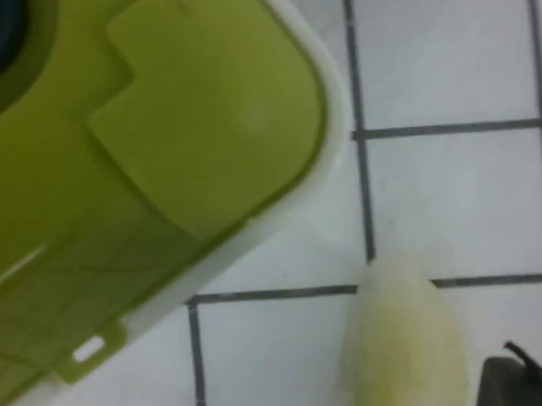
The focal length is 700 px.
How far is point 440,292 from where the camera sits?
18.5cm

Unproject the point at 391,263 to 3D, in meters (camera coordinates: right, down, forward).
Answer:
(0.033, 0.016, 0.187)

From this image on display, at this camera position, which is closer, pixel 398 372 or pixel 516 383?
pixel 516 383

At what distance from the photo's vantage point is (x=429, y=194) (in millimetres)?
188

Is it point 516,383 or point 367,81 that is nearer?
point 516,383

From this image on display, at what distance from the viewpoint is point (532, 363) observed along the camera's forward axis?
0.18 meters

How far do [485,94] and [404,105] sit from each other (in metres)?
0.02

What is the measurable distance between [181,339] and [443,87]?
0.10 metres

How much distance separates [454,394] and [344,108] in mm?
80

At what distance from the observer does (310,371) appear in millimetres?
185

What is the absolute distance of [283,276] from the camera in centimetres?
18.8

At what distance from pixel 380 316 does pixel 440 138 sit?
51mm

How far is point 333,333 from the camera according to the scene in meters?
0.19

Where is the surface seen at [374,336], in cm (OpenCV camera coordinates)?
(2.7, 3.5, 18.3)

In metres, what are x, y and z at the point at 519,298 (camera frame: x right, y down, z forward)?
(0.067, 0.026, 0.185)

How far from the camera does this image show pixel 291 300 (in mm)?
187

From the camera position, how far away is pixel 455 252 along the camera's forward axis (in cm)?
18.7

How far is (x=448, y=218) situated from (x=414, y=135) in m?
0.02

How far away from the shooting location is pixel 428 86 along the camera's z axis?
0.19 m

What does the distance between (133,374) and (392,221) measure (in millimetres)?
81

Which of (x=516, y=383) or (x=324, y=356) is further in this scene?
(x=324, y=356)
